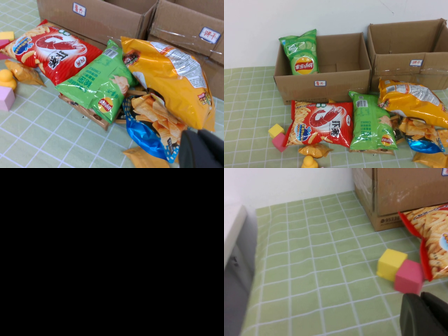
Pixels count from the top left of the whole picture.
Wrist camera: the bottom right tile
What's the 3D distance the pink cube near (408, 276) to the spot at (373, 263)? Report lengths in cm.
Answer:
9 centimeters.
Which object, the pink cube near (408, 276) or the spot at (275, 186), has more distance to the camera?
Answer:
The spot at (275, 186).
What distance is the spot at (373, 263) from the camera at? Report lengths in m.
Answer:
0.40 meters.
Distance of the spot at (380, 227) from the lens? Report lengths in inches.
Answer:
18 inches.
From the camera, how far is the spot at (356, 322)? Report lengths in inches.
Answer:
12 inches.
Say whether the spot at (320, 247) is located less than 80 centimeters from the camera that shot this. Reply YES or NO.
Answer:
YES.
